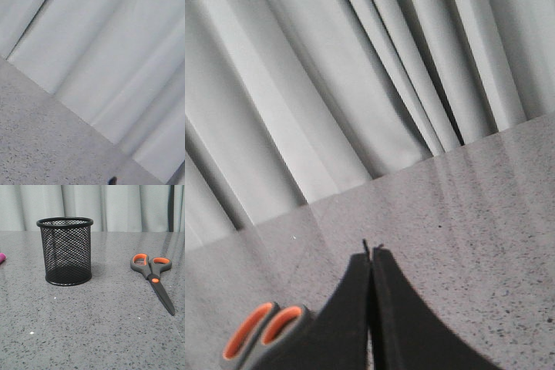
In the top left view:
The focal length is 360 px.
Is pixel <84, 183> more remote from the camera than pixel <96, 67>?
Nope
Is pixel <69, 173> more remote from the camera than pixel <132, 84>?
Nope
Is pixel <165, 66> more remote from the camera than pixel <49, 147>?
Yep
